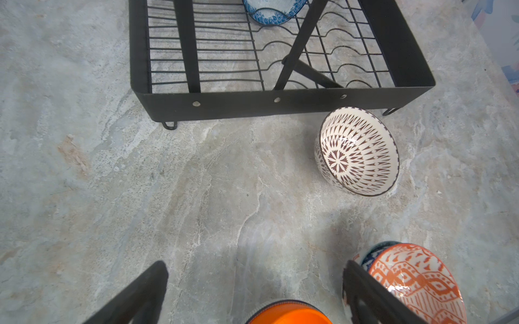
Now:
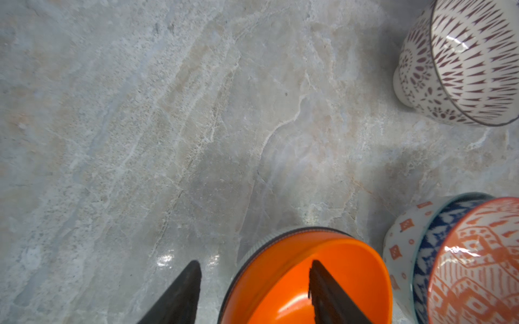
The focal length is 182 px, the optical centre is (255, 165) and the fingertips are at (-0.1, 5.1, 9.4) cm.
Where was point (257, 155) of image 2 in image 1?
[234, 245]
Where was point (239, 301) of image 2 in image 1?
out of view
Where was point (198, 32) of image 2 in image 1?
[181, 170]
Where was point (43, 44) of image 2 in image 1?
[75, 208]
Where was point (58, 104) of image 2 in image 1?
[86, 247]
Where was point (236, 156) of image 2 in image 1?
[219, 251]
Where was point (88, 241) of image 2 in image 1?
out of view
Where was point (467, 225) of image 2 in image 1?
[394, 263]
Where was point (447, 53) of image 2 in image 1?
[347, 143]
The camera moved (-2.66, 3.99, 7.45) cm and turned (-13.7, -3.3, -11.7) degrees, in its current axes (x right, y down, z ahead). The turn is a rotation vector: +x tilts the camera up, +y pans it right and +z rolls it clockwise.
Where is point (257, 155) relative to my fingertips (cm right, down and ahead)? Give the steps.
Match in image 1: (234, 245)
Lens distortion: small, but non-square pixels can throw off triangulation
Depth ≈ 16.5 cm
Right of the camera = (x - centre x) · depth / focal length = (257 - 255) · 16.5 / 182 = 0.2 cm
Down from the camera = (y - centre y) · depth / focal length = (155 - 165) · 16.5 / 182 = -0.9 cm
Offset = (right, down, depth) - fingertips = (0.2, -0.9, 16.5) - (-0.1, 5.1, 9.4) = (0.3, -6.0, 7.1) cm
Would closing now pinch that exact spot? no
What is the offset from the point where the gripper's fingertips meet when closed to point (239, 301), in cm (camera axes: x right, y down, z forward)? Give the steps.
Match in image 1: out of view, so can't triangulate
Depth ≈ 8.9 cm
Right of the camera ≈ -0.8 cm
Down from the camera ≈ 6.2 cm
Offset = (right, down, depth) - fingertips = (-0.8, 6.2, 8.9) - (-0.1, 5.1, 9.4) = (-0.7, 1.1, -0.5) cm
Would closing now pinch that exact spot? yes
